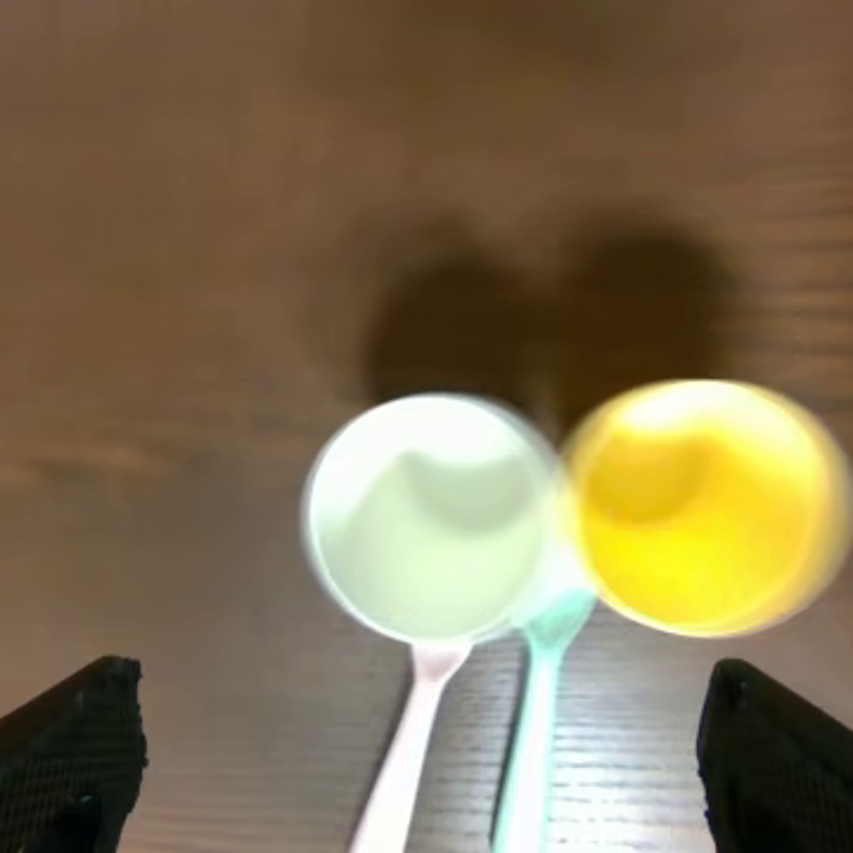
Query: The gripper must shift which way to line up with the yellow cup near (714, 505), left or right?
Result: Right.
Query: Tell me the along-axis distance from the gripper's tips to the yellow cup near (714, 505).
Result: Around 17.6 centimetres.
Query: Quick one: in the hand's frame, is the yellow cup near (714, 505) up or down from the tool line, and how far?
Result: Down 8.1 centimetres.
